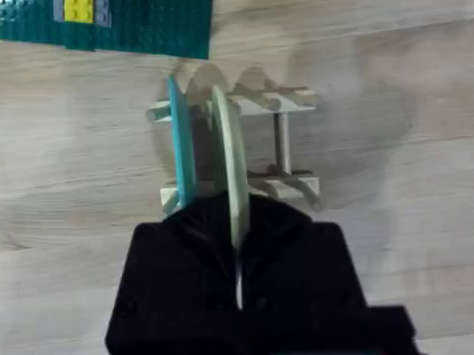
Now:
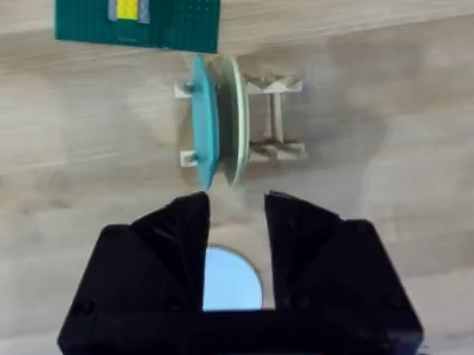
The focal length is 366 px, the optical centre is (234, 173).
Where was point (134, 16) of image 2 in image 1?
[88, 17]
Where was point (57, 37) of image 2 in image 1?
[1, 37]
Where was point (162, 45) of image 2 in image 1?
[136, 49]
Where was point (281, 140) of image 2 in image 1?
[288, 171]
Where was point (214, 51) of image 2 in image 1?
[205, 56]
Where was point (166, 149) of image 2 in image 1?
[144, 180]
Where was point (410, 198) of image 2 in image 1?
[449, 243]
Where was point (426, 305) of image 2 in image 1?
out of view
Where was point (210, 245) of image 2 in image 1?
hidden
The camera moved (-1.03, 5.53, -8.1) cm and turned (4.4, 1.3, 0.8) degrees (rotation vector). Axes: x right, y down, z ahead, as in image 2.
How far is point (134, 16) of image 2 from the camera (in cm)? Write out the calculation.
In image 1: (88, 17)
Lens distortion: small
Corrected for the turn = (88, 17) rotated by (-4.4, -1.3, -0.8) degrees = (81, 50)
Disparity in x = 81 - 134 = -53 px
Pixels from centre = 81 - 234 = -153 px
Depth = (focal length * move right - pixels from centre * move ahead) / disparity = (366 * (-1.03) - (-153) * (-8.1)) / (-53) = (-376.98 - 1239.3) / (-53) = -1616.28 / (-53) = 30.5 cm
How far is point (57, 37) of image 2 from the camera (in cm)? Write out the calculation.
In image 1: (1, 37)
Lens distortion: small
Corrected for the turn = (1, 37) rotated by (-4.4, -1.3, -0.8) degrees = (-7, 70)
Disparity in x = -7 - 57 = -64 px
Pixels from centre = -7 - 234 = -241 px
Depth = (focal length * move right - pixels from centre * move ahead) / disparity = (366 * (-1.03) - (-241) * (-8.1)) / (-64) = (-376.98 - 1952.1) / (-64) = -2329.08 / (-64) = 36.4 cm
